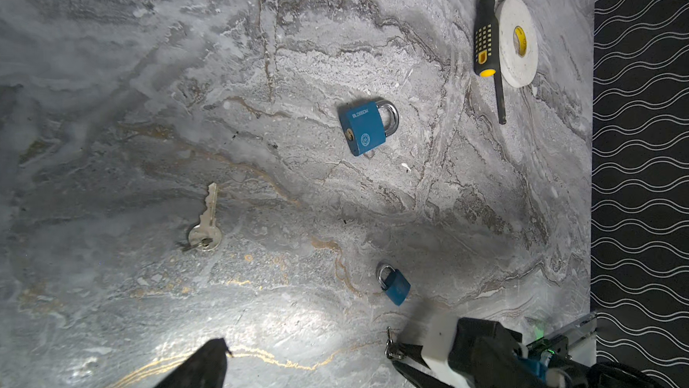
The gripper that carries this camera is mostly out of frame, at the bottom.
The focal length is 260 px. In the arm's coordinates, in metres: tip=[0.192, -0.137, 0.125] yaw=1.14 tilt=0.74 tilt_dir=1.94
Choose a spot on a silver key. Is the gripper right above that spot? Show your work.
Silver key: pixel (205, 230)
Going straight down, the gripper lands at: (263, 285)
Error right in the image ≈ -0.039 m
Error up in the image ≈ 0.039 m
Image right, in the arm's axes = (cos(yaw), sin(yaw)) = (cos(1.14), sin(1.14)) = (0.418, 0.909)
Image up, in the arm's axes = (-sin(yaw), cos(yaw)) = (-0.909, 0.418)
Move = error right × image right + error up × image up = -0.039 × (0.418, 0.909) + 0.039 × (-0.909, 0.418) = (-0.052, -0.019) m
New position = tip + move = (0.192, -0.137) + (-0.052, -0.019) = (0.140, -0.156) m
Distance to move = √((-0.052)² + (-0.019)²) = 0.055 m
Lined up (within 0.02 m)? 0.055 ≥ 0.02, so no
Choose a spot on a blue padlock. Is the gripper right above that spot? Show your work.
Blue padlock: pixel (364, 129)
Going straight down, the gripper lands at: (263, 285)
Error right in the image ≈ 0.080 m
Error up in the image ≈ 0.118 m
Image right, in the arm's axes = (cos(yaw), sin(yaw)) = (cos(1.14), sin(1.14)) = (0.418, 0.909)
Image up, in the arm's axes = (-sin(yaw), cos(yaw)) = (-0.909, 0.418)
Move = error right × image right + error up × image up = 0.080 × (0.418, 0.909) + 0.118 × (-0.909, 0.418) = (-0.074, 0.122) m
New position = tip + move = (0.192, -0.137) + (-0.074, 0.122) = (0.118, -0.015) m
Distance to move = √((-0.074)² + 0.122²) = 0.143 m
Lined up (within 0.02 m)? 0.143 ≥ 0.02, so no
